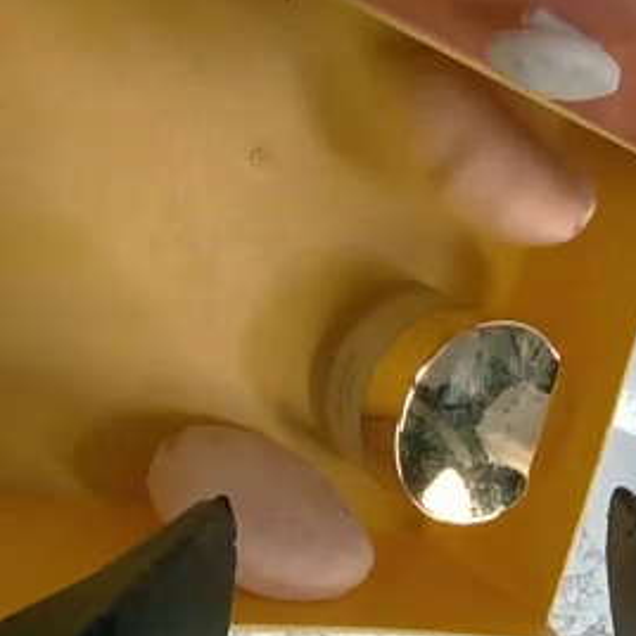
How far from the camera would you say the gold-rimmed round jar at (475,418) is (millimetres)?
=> 236
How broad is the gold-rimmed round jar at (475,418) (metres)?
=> 0.059
